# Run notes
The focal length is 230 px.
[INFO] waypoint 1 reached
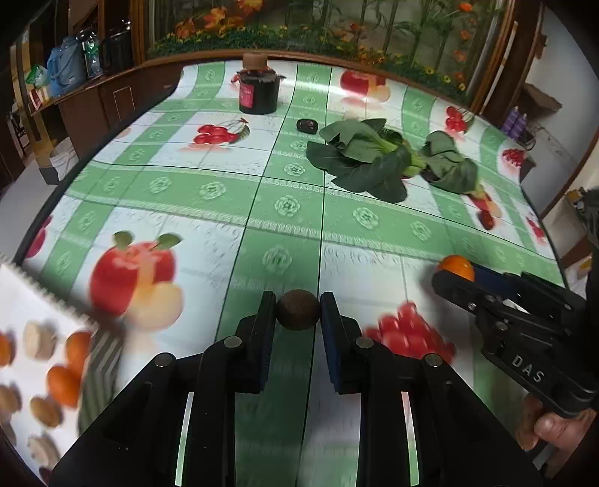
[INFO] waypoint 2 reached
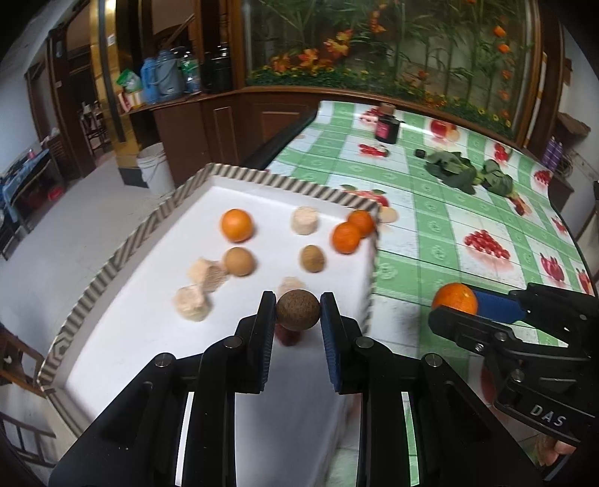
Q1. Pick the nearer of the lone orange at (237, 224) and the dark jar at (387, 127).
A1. the lone orange

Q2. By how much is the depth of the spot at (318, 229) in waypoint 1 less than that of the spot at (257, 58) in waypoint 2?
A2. 34.0 in

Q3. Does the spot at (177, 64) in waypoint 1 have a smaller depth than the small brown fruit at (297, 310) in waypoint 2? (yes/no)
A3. no

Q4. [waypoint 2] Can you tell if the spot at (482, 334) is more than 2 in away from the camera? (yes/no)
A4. yes

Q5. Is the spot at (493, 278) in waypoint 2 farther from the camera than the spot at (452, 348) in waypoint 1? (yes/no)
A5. yes

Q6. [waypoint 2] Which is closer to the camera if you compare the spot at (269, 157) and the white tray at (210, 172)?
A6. the white tray at (210, 172)

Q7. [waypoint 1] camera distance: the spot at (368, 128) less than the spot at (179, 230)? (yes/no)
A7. no

